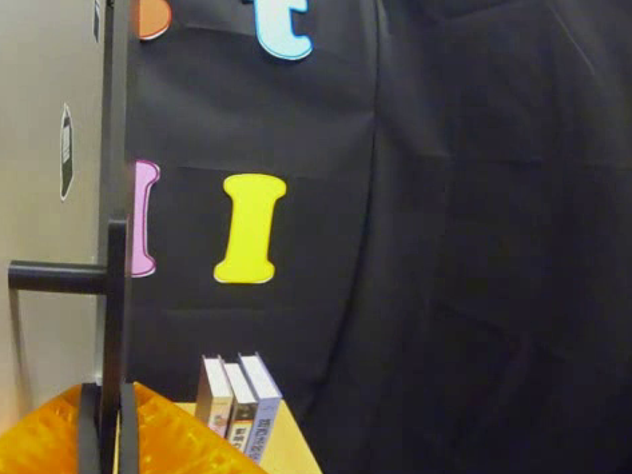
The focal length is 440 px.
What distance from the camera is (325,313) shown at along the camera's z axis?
1112 mm

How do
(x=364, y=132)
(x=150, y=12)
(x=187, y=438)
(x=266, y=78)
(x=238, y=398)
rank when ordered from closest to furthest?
1. (x=187, y=438)
2. (x=238, y=398)
3. (x=150, y=12)
4. (x=266, y=78)
5. (x=364, y=132)

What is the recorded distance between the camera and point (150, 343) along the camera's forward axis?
0.912 meters

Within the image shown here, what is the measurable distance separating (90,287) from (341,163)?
3.214ft

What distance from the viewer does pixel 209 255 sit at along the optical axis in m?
0.946

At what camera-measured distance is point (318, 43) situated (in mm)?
982

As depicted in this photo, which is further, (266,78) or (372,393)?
(372,393)

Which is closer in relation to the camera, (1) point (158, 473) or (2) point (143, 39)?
(1) point (158, 473)

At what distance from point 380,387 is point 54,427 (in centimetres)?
108.1

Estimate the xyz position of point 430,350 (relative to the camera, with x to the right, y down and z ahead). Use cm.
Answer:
(29.9, 29.6, 98.5)

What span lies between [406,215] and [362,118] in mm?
289

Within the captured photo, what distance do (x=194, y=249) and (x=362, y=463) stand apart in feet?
2.732

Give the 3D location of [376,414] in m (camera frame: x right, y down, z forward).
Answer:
(0.211, 0.517, 1.070)

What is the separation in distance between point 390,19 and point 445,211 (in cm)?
57.2

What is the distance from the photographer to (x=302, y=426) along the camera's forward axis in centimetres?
120.8

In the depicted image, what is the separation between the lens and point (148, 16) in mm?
781

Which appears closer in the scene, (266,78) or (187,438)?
(187,438)

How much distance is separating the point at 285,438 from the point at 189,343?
14.29 inches

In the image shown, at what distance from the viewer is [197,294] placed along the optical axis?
3.112 feet

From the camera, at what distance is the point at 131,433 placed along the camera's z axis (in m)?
0.098

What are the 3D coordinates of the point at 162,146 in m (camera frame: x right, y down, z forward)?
(-0.322, -0.221, 0.852)

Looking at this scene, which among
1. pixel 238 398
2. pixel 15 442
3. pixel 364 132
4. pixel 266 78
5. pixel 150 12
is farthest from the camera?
pixel 364 132

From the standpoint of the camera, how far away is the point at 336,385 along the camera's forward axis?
1156 mm
